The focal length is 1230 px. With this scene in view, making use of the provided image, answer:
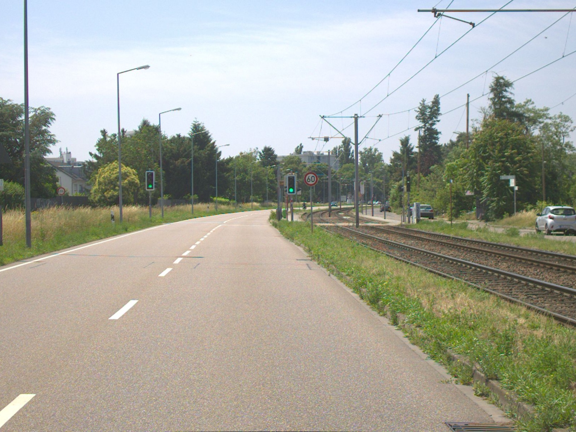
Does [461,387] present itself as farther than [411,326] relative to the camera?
No

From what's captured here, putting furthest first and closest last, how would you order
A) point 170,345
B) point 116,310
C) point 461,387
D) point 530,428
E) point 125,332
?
point 116,310
point 125,332
point 170,345
point 461,387
point 530,428

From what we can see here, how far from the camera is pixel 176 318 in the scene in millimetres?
16054

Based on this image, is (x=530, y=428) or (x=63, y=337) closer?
(x=530, y=428)

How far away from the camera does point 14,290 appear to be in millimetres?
20791

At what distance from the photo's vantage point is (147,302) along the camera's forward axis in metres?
18.6

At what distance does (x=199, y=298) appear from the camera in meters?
19.5

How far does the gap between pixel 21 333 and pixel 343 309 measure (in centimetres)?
531

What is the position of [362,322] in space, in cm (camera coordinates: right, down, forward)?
(96, 136, 1592)

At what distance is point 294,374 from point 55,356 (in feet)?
8.41

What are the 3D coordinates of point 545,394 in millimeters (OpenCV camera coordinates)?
(1778, 1227, 8568)

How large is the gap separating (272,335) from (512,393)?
5434 millimetres

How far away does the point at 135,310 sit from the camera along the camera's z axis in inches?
678

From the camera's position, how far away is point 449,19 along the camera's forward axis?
27.2 metres

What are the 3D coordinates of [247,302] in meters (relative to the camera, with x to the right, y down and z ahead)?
(-0.61, 1.31, 18.71)

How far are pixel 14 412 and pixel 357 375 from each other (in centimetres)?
337

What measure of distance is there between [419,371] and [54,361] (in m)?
3.45

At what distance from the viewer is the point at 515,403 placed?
875 cm

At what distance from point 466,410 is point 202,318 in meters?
7.43

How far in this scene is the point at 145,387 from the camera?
10.1 meters

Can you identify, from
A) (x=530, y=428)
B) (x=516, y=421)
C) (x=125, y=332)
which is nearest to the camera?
(x=530, y=428)

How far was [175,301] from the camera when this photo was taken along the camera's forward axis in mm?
18732

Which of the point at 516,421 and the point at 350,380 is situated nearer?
the point at 516,421
